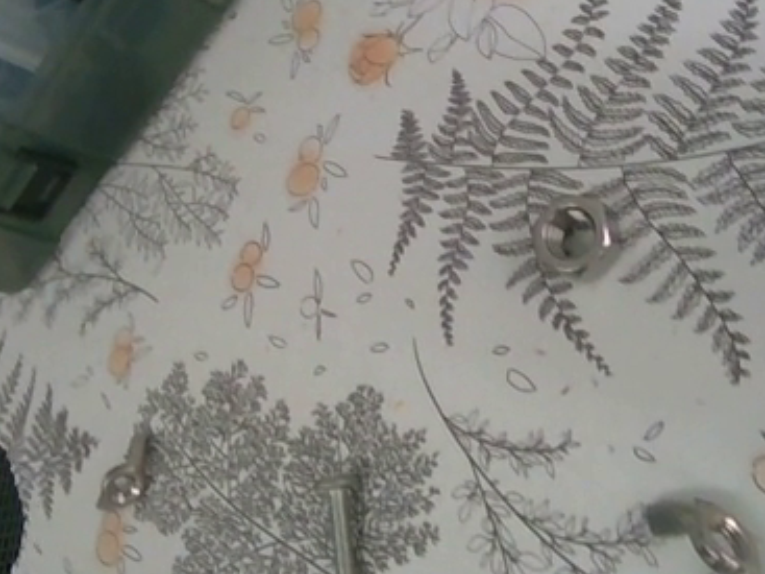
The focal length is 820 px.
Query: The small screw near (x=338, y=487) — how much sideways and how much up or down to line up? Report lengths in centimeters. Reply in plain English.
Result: Pointing the fingers straight at the small screw near (x=338, y=487) calls for a shift of 1.9 cm to the left and 9.5 cm down.
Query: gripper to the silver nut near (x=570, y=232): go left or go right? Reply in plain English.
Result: To center on the silver nut near (x=570, y=232), the arm must translate right.
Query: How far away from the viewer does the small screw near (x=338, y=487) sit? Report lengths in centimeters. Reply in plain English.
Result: The image puts the small screw near (x=338, y=487) at a depth of 21.4 cm.
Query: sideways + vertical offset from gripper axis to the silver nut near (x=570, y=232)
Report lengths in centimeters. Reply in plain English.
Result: To center the silver nut near (x=570, y=232) on the tool axis, the gripper moves 3.9 cm to the right and 2.9 cm down.
